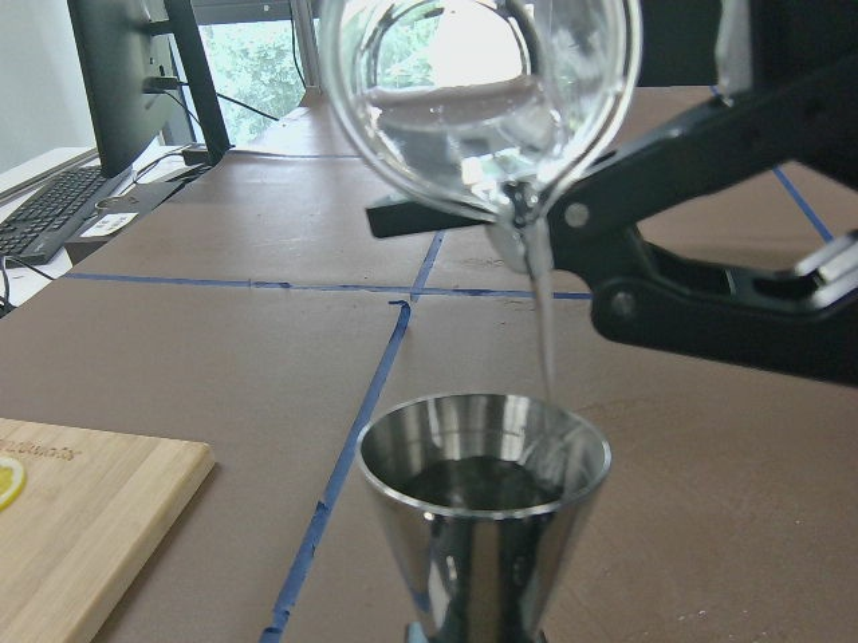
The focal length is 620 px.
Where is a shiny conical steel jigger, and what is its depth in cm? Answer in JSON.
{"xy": [484, 481], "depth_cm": 15.2}
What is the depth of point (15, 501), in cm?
37.9
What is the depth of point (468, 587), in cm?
12.3
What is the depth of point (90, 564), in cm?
33.7
